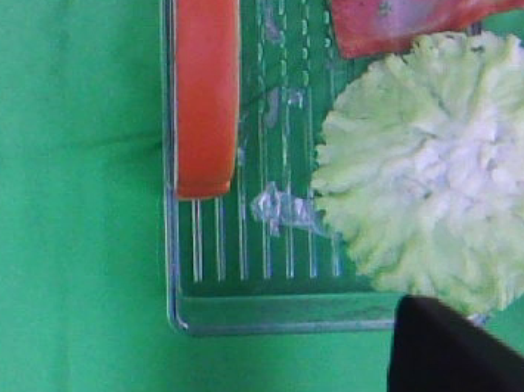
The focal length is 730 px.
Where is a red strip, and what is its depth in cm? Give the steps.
Position in the image: (207, 33)
Opposite edges: (174, 39), (238, 39)
Apparent size = 238 - 174 = 64 px
True size ≈ 2.0 cm
Depth = focal length · true size / apparent size = 730 · 2.0 / 64 = 22.8 cm
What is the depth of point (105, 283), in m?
0.341
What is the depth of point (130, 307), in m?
0.342
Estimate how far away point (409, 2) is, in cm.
34.5
